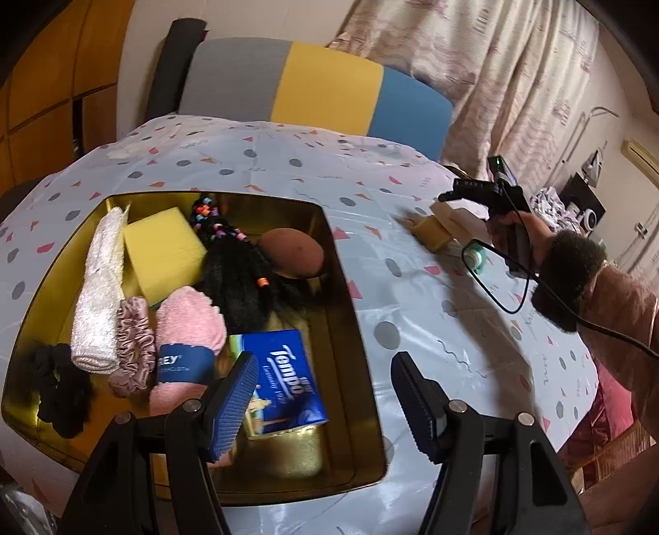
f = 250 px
Q: In this image, which is closer: the tabletop at (412, 296) or the point at (468, 117)?
A: The tabletop at (412, 296)
Q: What distance separates the point at (246, 150) from the camera?
A: 48.1 centimeters
Q: Would the point at (227, 124) be farther from the viewpoint than the point at (250, 492)?
A: Yep
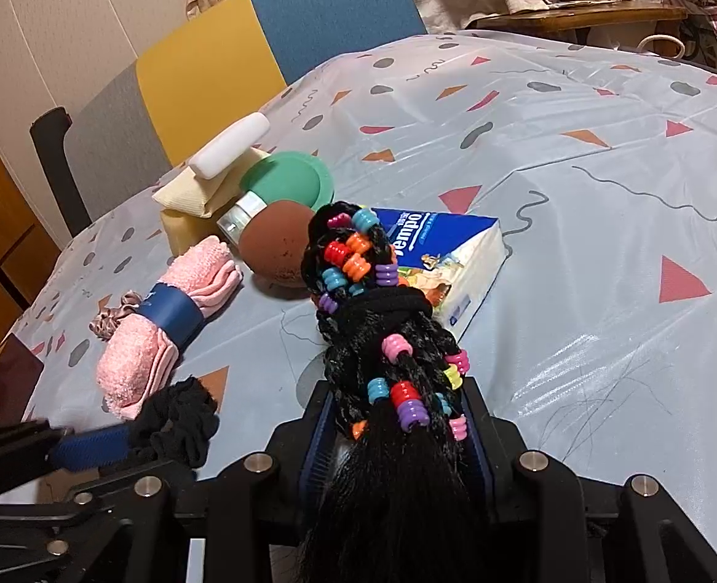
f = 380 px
Q: In this image, which is closer: the tissue pack at (447, 254) or the point at (546, 210)?
A: The tissue pack at (447, 254)
Q: What distance separates the point at (657, 211) from the camera?
A: 14.1 centimeters
Q: Would the point at (190, 182) be farther from the viewpoint than the point at (178, 577)?
A: Yep
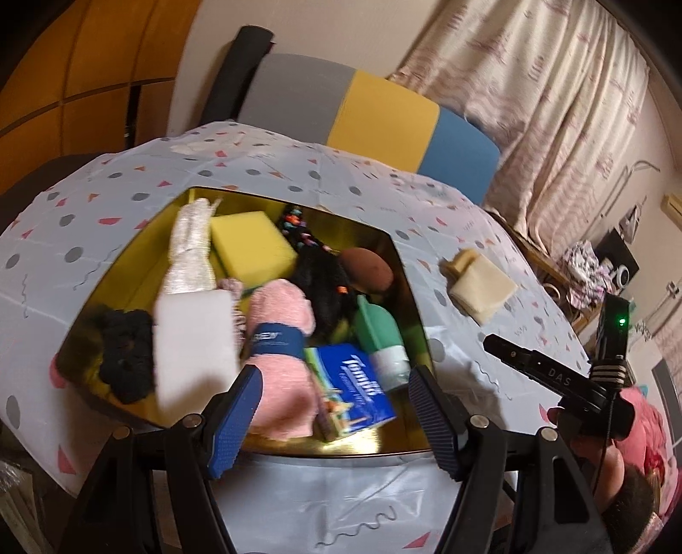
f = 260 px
Q: In this image, which is closer: the white foam block at (194, 341) or the silvery white folded cloth at (190, 252)?
A: The white foam block
Q: What distance separates the white cap at (391, 366) from the camera?
A: 21.1 centimeters
Q: Would the point at (544, 200) be farther from the viewpoint than the yellow rectangular sponge at (252, 247)?
A: Yep
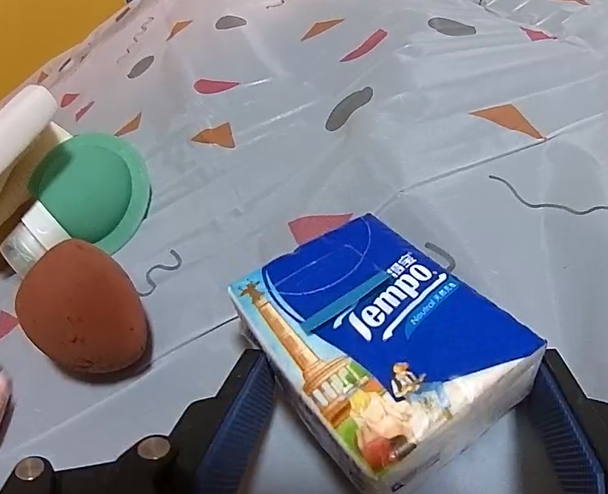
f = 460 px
Q: In this image, which is closer: the point at (114, 332) or the point at (178, 20)?
A: The point at (114, 332)
Q: What distance separates the point at (238, 196) from the camera?
A: 21.7 centimeters
Q: Would the point at (203, 135) be farther from the viewpoint than the point at (178, 58)?
A: Nope
